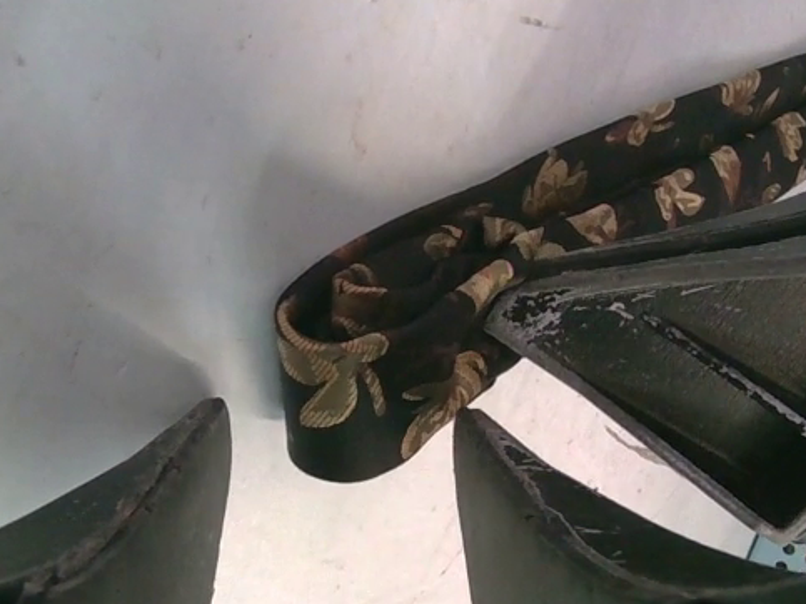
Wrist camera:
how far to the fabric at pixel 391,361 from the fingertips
1.9 cm
